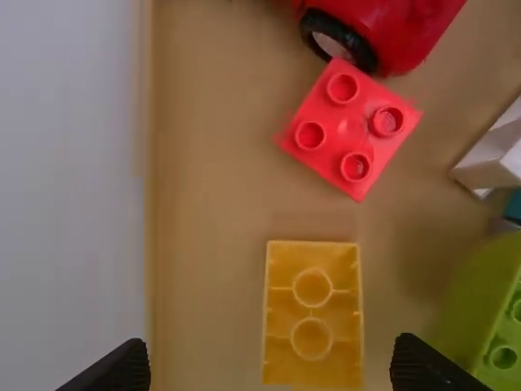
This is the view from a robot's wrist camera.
Along where the gripper points, the separation between its tips and the yellow plastic block is 2.7cm.
To bring the tool in line with the yellow plastic block, nudge it right.
